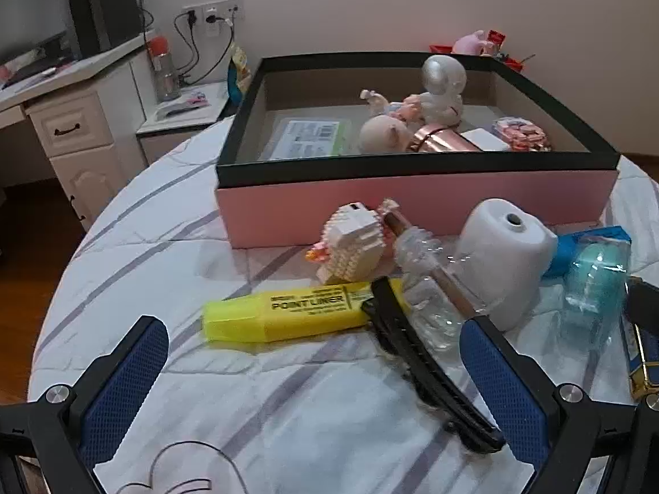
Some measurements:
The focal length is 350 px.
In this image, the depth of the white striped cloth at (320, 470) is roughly 111 mm.
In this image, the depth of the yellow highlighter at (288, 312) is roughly 160 mm.
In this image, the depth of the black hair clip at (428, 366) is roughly 130 mm.
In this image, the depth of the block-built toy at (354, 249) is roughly 169 mm.
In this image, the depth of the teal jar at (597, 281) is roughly 126 mm.
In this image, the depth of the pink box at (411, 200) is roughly 194 mm.
